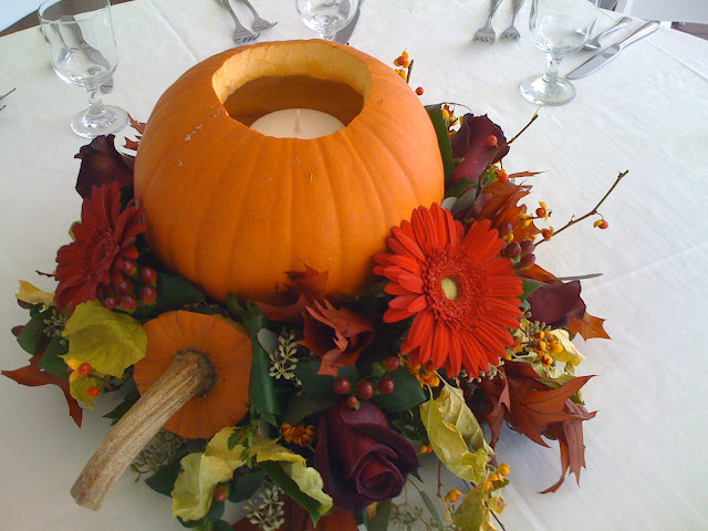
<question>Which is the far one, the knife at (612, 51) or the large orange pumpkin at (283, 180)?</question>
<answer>The knife is the farther one.</answer>
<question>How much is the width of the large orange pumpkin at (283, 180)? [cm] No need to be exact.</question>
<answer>Maybe 23 cm.</answer>
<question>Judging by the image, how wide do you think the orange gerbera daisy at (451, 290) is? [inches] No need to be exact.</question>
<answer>The orange gerbera daisy at (451, 290): about 4 in.</answer>
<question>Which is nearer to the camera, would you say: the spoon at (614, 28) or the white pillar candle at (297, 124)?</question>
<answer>Should be the white pillar candle.</answer>
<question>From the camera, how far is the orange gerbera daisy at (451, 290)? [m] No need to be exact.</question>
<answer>It's about 0.60 m away.</answer>
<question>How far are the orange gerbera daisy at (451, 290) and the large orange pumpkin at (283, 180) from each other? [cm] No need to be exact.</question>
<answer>It comes to 15 cm.</answer>
